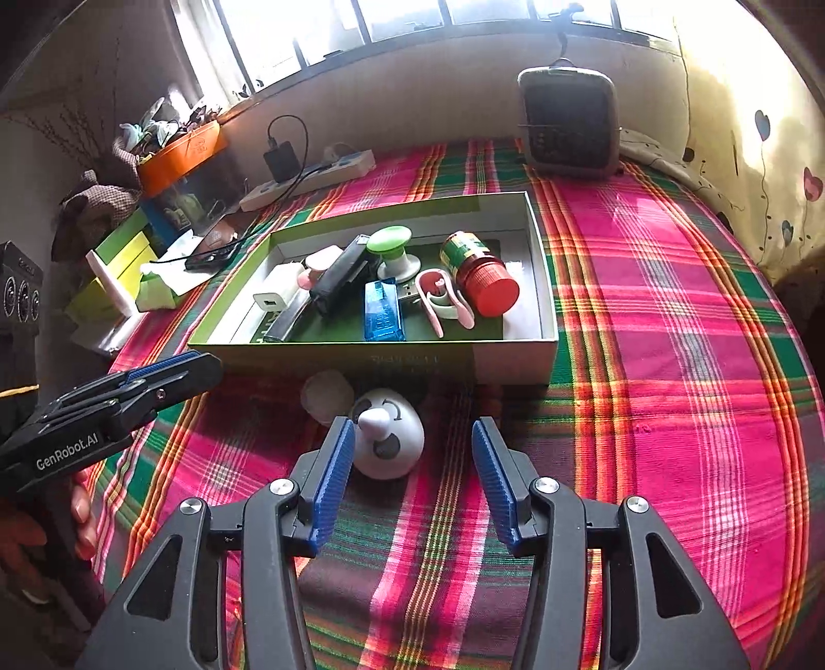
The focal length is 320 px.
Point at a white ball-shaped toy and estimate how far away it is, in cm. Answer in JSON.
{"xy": [388, 424], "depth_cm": 13.4}
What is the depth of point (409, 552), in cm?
11.6
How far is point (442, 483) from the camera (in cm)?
13.3
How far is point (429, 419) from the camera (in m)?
0.156
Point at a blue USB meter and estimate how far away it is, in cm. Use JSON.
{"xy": [382, 313], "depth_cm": 18.9}
